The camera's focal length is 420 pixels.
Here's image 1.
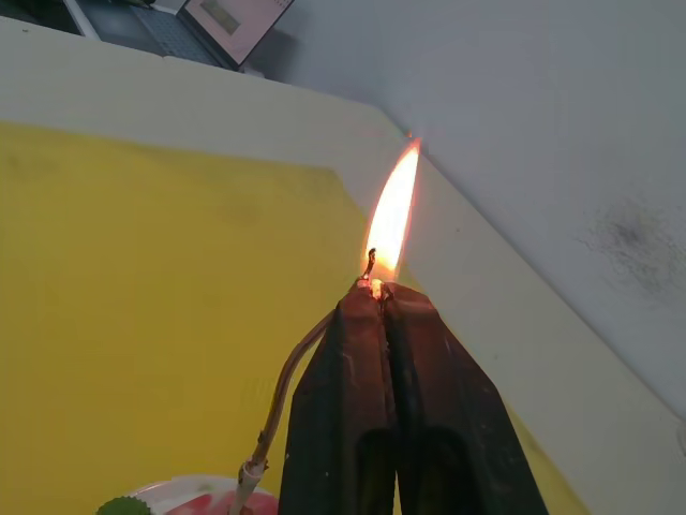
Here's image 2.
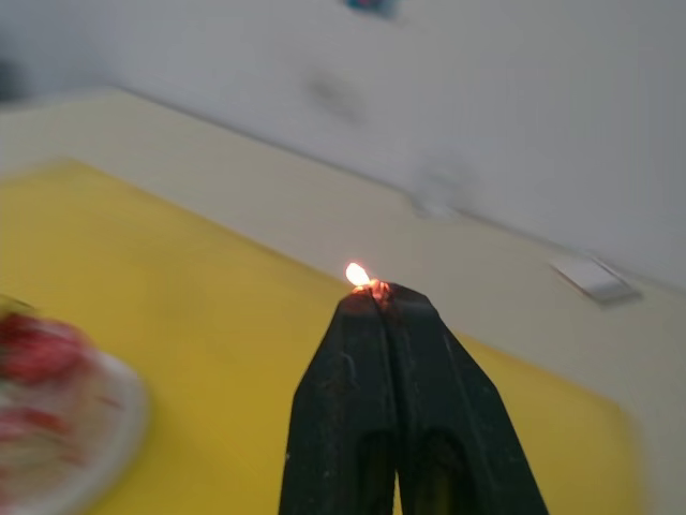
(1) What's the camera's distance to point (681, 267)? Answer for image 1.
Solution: Around 45.2 cm.
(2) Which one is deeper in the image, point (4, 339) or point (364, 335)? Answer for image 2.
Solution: Probably point (4, 339).
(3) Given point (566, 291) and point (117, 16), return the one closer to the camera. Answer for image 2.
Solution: The closer one is point (566, 291).
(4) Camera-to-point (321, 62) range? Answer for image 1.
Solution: Roughly 90.5 cm.
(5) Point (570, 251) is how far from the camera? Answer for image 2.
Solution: Approximately 58.1 cm.
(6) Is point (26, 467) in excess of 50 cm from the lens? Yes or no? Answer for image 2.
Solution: no
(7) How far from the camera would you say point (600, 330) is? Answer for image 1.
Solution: Roughly 51.0 cm.
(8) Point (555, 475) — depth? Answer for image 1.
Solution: It's about 28.7 cm away.
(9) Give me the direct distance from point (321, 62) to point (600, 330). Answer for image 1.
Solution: Estimated: 74.2 cm.
